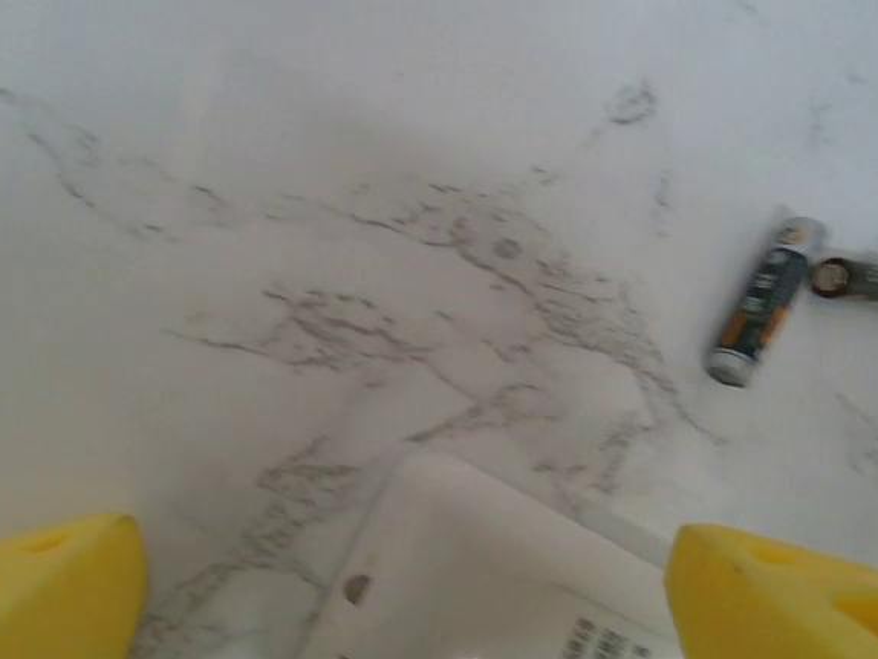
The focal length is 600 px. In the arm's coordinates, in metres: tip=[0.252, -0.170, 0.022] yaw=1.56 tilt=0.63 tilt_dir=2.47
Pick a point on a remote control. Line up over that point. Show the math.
Remote control: pixel (479, 627)
Spot straight below the gripper: (376, 526)
Error right in the image ≈ 0.013 m
Error up in the image ≈ -0.015 m
Image right, in the arm's axes = (cos(yaw), sin(yaw)) = (cos(1.56), sin(1.56)) = (0.011, 1.000)
Image up, in the arm's axes = (-sin(yaw), cos(yaw)) = (-1.000, 0.011)
Move = error right * image right + error up * image up = 0.013 * (0.011, 1.000) + (-0.015) * (-1.000, 0.011) = (0.015, 0.013) m
Target = tip + move = (0.252, -0.170) + (0.015, 0.013) = (0.267, -0.157) m
Distance to move = sqrt(0.015^2 + 0.013^2) = 0.01985 m
Lined up before the move (within 0.02 m)? 0.01985 < 0.02, so yes
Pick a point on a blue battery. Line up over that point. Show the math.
Blue battery: pixel (764, 300)
Spot straight below the gripper: (376, 526)
Error right in the image ≈ 0.088 m
Error up in the image ≈ 0.044 m
Image right, in the arm's axes = (cos(yaw), sin(yaw)) = (cos(1.56), sin(1.56)) = (0.011, 1.000)
Image up, in the arm's axes = (-sin(yaw), cos(yaw)) = (-1.000, 0.011)
Move = error right * image right + error up * image up = 0.088 * (0.011, 1.000) + 0.044 * (-1.000, 0.011) = (-0.043, 0.088) m
Target = tip + move = (0.252, -0.170) + (-0.043, 0.088) = (0.209, -0.082) m
Distance to move = sqrt((-0.043)^2 + 0.088^2) = 0.098 m
Lined up before the move (within 0.02 m)? 0.098 >= 0.02, so no
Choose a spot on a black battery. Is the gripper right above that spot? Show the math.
Black battery: pixel (855, 279)
Spot straight below the gripper: (376, 526)
Error right in the image ≈ 0.117 m
Error up in the image ≈ 0.049 m
Image right, in the arm's axes = (cos(yaw), sin(yaw)) = (cos(1.56), sin(1.56)) = (0.011, 1.000)
Image up, in the arm's axes = (-sin(yaw), cos(yaw)) = (-1.000, 0.011)
Move = error right * image right + error up * image up = 0.117 * (0.011, 1.000) + 0.049 * (-1.000, 0.011) = (-0.048, 0.118) m
Target = tip + move = (0.252, -0.170) + (-0.048, 0.118) = (0.204, -0.052) m
Distance to move = sqrt((-0.048)^2 + 0.118^2) = 0.127 m
Lined up (within 0.02 m)? 0.127 >= 0.02, so no
